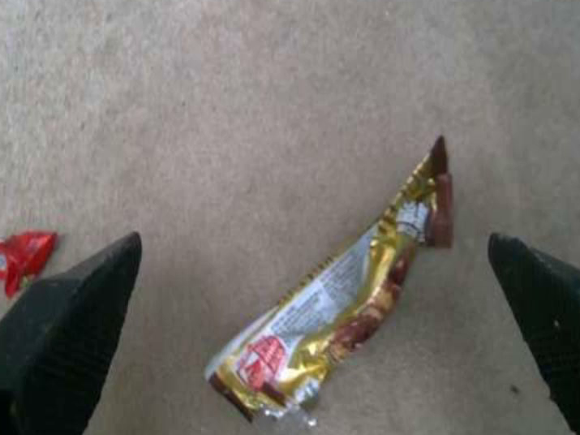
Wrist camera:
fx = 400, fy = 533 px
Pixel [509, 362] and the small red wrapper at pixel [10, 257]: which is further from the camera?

the small red wrapper at pixel [10, 257]

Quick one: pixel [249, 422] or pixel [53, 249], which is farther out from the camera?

pixel [53, 249]

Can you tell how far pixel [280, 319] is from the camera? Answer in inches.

approximately 11.3 inches

